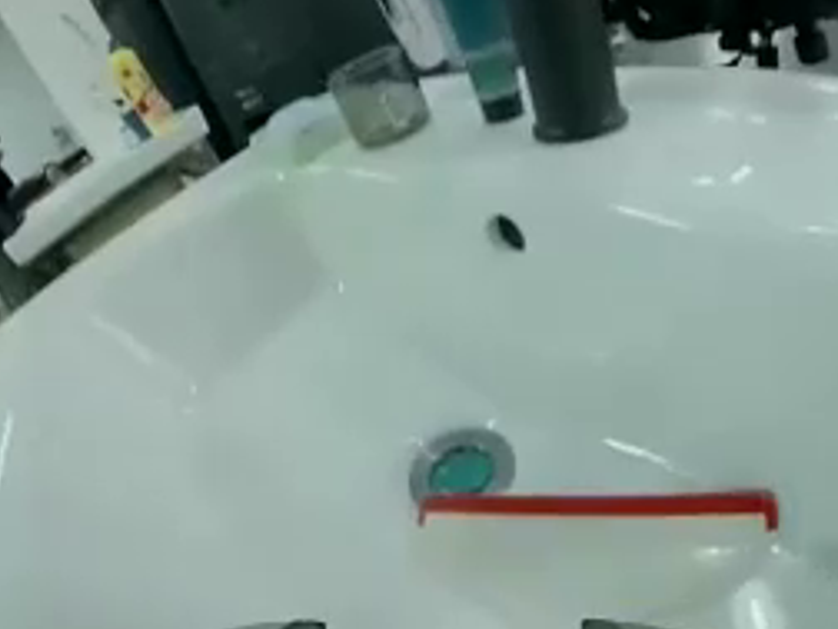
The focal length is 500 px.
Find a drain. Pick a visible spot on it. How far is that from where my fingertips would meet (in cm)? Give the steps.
Where the fingertips would meet: at (413, 614), depth ≈ 10.7 cm
Drain: at (470, 460), depth ≈ 27.0 cm
Forward = object depth − fingertip depth = 27.0 − 10.7 = 16.3 cm
Right of the fingertips ≈ 2.1 cm
Down from the fingertips ≈ -0.8 cm
Distance = √(forward² + right² + down²) = √(16.3² + 2.1² + (-0.8)²) = 16.5 cm
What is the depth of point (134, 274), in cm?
33.7
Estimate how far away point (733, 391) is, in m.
0.174
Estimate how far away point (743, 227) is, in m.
0.148
